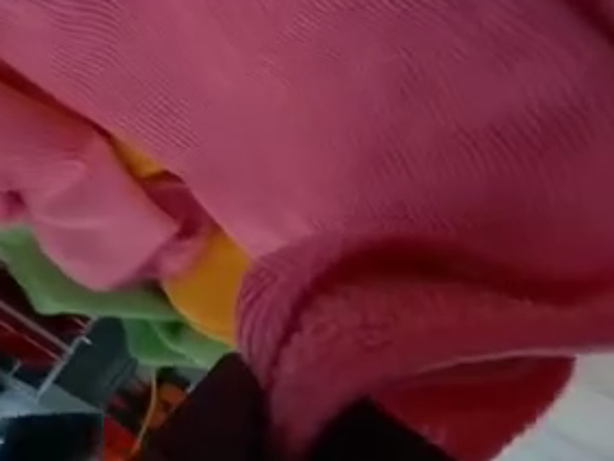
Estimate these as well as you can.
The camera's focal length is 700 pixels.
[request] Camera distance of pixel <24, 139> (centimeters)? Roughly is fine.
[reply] 21 cm
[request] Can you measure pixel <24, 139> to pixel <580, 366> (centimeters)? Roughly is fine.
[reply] 19 cm
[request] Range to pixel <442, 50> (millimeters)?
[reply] 115 mm
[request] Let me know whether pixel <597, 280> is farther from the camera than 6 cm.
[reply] yes
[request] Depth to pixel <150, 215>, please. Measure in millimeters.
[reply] 244 mm
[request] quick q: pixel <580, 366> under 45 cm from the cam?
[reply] yes
